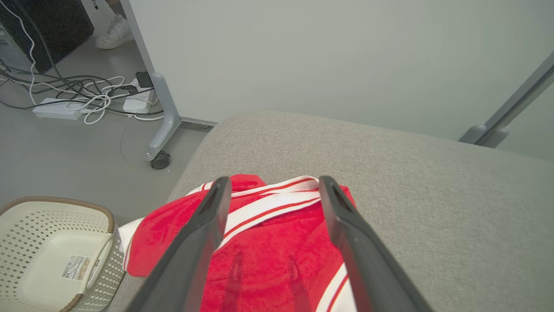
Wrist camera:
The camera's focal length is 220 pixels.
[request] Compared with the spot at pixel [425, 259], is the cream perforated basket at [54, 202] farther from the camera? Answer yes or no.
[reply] Yes.
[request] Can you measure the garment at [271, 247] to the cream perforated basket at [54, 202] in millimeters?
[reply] 583 millimeters.
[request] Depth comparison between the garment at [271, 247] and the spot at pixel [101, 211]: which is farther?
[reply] The spot at pixel [101, 211].
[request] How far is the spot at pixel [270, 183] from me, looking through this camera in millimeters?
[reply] 285 millimeters.
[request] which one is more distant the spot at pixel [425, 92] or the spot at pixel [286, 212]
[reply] The spot at pixel [425, 92].
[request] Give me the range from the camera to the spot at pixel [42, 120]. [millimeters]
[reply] 886 millimeters.
